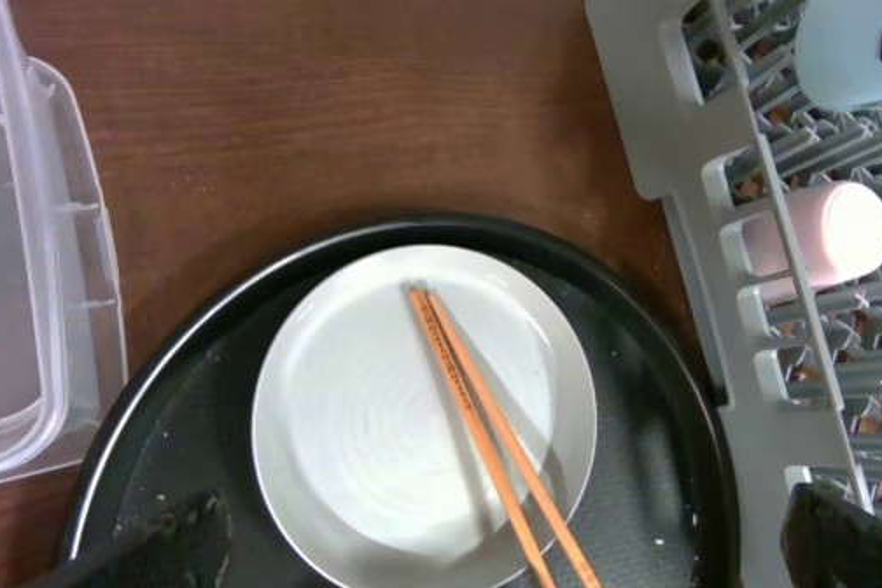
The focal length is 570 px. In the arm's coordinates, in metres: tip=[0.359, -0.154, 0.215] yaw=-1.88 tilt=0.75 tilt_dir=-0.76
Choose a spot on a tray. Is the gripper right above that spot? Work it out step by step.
Tray: pixel (653, 524)
Spot straight below the gripper: (348, 460)
Error right in the picture ≈ 0.194 m
Error up in the picture ≈ -0.042 m
Picture right, in the arm's axes = (cos(yaw), sin(yaw)) = (cos(-1.88), sin(-1.88)) = (-0.304, -0.953)
Picture up, in the arm's axes = (-sin(yaw), cos(yaw)) = (0.953, -0.304)
Move = error right * picture right + error up * picture up = 0.194 * (-0.304, -0.953) + (-0.042) * (0.953, -0.304) = (-0.099, -0.172) m
Goal = tip + move = (0.359, -0.154) + (-0.099, -0.172) = (0.260, -0.326) m
Distance to move = sqrt((-0.099)^2 + (-0.172)^2) = 0.198 m
Lined up (within 0.02 m)? 0.198 >= 0.02, so no
